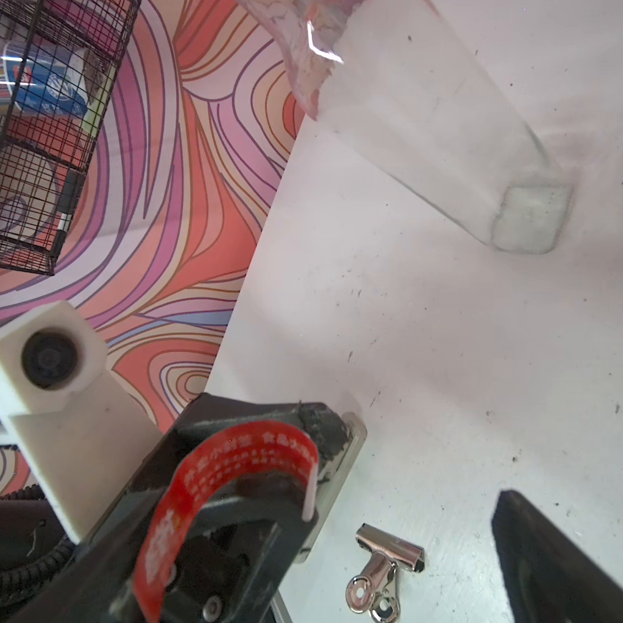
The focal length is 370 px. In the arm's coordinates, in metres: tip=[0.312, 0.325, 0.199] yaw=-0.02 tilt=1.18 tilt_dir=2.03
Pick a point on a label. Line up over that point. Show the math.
Label: at (225, 474)
Going straight down, the gripper lands at: (588, 517)
Gap right in the image ≈ -0.025 m
Gap up in the image ≈ 0.008 m
Image right, in the arm's axes = (cos(yaw), sin(yaw)) = (cos(-0.02), sin(-0.02)) = (1.000, -0.020)
Image up, in the arm's axes = (-sin(yaw), cos(yaw)) = (0.020, 1.000)
Move = gap right × image right + gap up × image up = -0.025 × (1.000, -0.020) + 0.008 × (0.020, 1.000) = (-0.025, 0.009) m
Goal = tip + move = (0.312, 0.325) + (-0.025, 0.009) = (0.287, 0.334) m
Distance to move = √((-0.025)² + 0.009²) = 0.027 m
Lined up already (within 0.02 m)? 0.027 ≥ 0.02, so no
